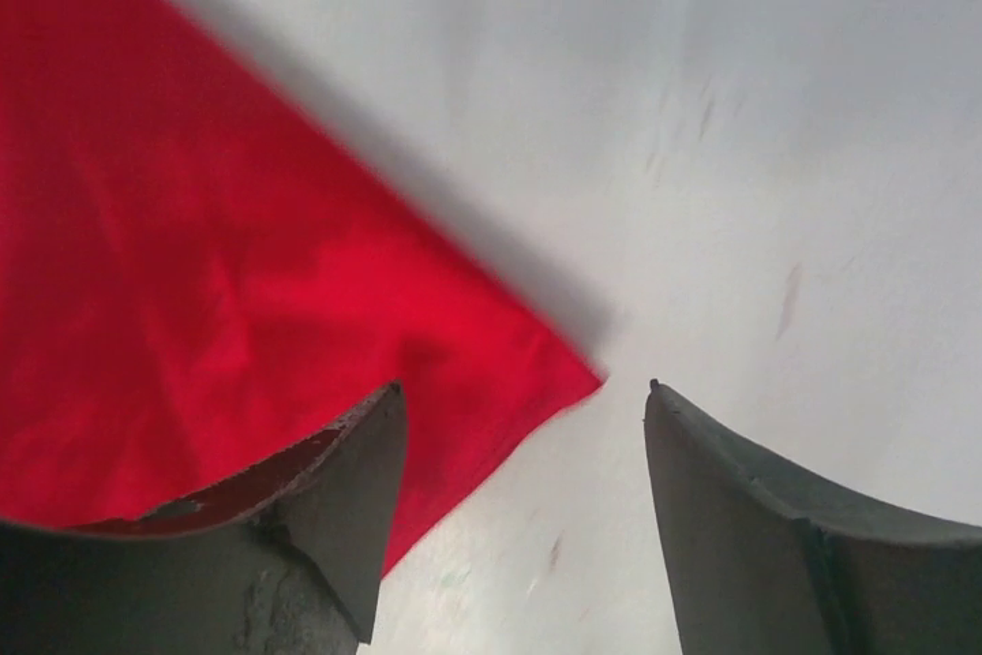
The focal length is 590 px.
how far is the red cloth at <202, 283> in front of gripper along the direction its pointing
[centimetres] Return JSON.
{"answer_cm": 5.0}
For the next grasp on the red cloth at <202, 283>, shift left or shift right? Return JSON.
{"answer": "left"}
